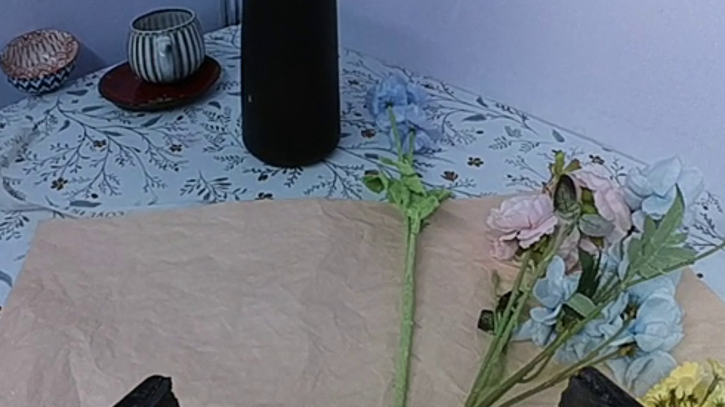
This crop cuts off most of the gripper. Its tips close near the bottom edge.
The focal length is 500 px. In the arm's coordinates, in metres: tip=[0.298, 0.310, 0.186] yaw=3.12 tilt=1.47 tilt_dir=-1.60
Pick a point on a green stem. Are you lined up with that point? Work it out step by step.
Green stem: at (403, 355)
Going straight down, the gripper lands: below the picture
Error right in the picture: about 0.031 m
Error up in the picture: about 0.133 m
Picture right, in the arm's axes = (cos(yaw), sin(yaw)) = (cos(3.12), sin(3.12)) = (-1.000, 0.022)
Picture up, in the arm's axes = (-sin(yaw), cos(yaw)) = (-0.022, -1.000)
Move = error right * picture right + error up * picture up = 0.031 * (-1.000, 0.022) + 0.133 * (-0.022, -1.000) = (-0.034, -0.132) m
Target = tip + move = (0.298, 0.310) + (-0.034, -0.132) = (0.264, 0.178) m
Distance to move = sqrt((-0.034)^2 + (-0.132)^2) = 0.136 m
Lined up (within 0.02 m)? 0.136 >= 0.02, so no
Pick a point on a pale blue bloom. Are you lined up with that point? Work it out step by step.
Pale blue bloom: at (394, 96)
Going straight down, the gripper lands: below the picture
Error right in the picture: about 0.038 m
Error up in the picture: about 0.412 m
Picture right, in the arm's axes = (cos(yaw), sin(yaw)) = (cos(3.12), sin(3.12)) = (-1.000, 0.022)
Picture up, in the arm's axes = (-sin(yaw), cos(yaw)) = (-0.022, -1.000)
Move = error right * picture right + error up * picture up = 0.038 * (-1.000, 0.022) + 0.412 * (-0.022, -1.000) = (-0.047, -0.411) m
Target = tip + move = (0.298, 0.310) + (-0.047, -0.411) = (0.251, -0.101) m
Distance to move = sqrt((-0.047)^2 + (-0.411)^2) = 0.414 m
Lined up (within 0.02 m)? 0.414 >= 0.02, so no
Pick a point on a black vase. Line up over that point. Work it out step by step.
Black vase: at (289, 9)
Going straight down, the gripper lands: below the picture
Error right in the picture: about -0.058 m
Error up in the picture: about 0.344 m
Picture right, in the arm's axes = (cos(yaw), sin(yaw)) = (cos(3.12), sin(3.12)) = (-1.000, 0.022)
Picture up, in the arm's axes = (-sin(yaw), cos(yaw)) = (-0.022, -1.000)
Move = error right * picture right + error up * picture up = -0.058 * (-1.000, 0.022) + 0.344 * (-0.022, -1.000) = (0.050, -0.345) m
Target = tip + move = (0.298, 0.310) + (0.050, -0.345) = (0.348, -0.035) m
Distance to move = sqrt(0.050^2 + (-0.345)^2) = 0.349 m
Already lined up (within 0.02 m)? 0.349 >= 0.02, so no
